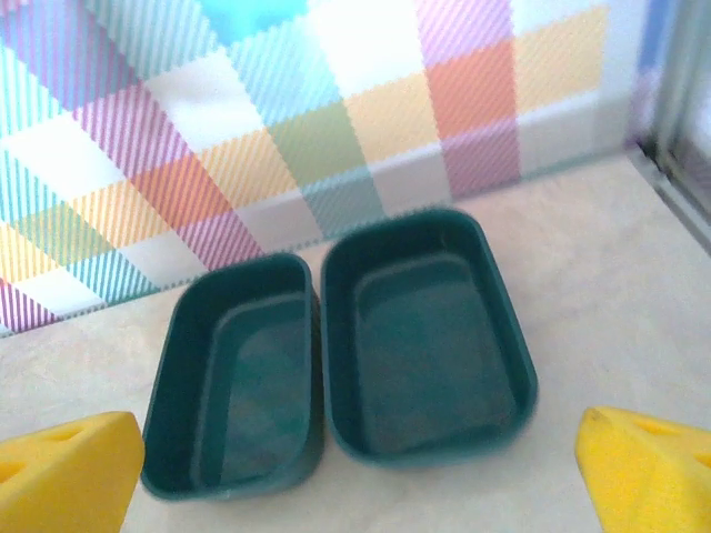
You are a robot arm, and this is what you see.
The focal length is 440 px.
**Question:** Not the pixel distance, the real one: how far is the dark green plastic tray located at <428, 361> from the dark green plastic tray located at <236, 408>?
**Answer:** ~20 cm

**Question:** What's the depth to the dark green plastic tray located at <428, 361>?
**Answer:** That's 42 cm.

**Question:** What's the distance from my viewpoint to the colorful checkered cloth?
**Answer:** The colorful checkered cloth sits about 47 cm away.

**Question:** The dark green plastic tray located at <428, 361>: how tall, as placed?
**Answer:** I'd say 6 cm.

